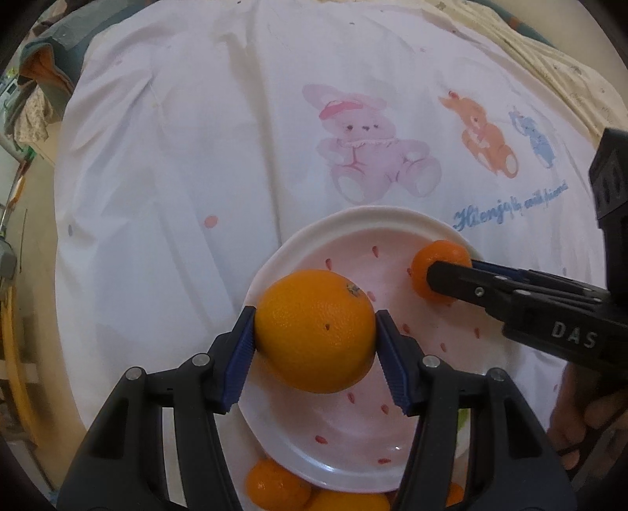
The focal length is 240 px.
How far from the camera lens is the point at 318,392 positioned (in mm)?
96

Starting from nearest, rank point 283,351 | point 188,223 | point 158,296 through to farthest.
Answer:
1. point 283,351
2. point 158,296
3. point 188,223

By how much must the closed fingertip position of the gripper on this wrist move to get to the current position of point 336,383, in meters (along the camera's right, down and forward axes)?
(0.009, 0.021, -0.038)

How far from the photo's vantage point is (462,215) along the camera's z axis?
0.185 meters

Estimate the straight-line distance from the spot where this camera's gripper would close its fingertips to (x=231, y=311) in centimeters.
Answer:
5.6

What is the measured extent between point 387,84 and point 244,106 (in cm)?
17.4

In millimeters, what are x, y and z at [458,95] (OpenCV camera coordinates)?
(201, -220, 244)

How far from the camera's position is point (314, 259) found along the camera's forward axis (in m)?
0.160

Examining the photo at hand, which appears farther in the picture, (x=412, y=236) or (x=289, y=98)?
(x=289, y=98)

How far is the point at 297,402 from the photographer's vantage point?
0.133 meters

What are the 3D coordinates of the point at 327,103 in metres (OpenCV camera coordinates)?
(0.012, -0.154, 0.216)

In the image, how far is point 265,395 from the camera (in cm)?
12.5

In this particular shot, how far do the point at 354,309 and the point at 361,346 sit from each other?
0.017m

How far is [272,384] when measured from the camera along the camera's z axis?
0.430ft

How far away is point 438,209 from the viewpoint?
185mm

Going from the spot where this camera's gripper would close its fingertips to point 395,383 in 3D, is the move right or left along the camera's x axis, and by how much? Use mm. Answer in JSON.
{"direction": "right", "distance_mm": 29}

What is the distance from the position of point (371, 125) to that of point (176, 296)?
0.225 metres

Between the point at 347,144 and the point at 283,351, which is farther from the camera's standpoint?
the point at 347,144

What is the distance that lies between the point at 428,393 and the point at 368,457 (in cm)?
11.0

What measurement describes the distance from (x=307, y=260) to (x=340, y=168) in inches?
3.40

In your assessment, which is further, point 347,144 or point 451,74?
point 451,74

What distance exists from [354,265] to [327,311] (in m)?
0.079

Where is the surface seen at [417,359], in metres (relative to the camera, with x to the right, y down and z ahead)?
(0.037, 0.040, 0.077)

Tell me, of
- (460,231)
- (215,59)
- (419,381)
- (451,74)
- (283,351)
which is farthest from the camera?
(451,74)

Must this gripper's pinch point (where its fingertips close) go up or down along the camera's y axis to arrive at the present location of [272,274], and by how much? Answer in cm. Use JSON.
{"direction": "up", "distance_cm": 2.1}

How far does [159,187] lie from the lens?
15.8 cm

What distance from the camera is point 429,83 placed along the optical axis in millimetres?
244
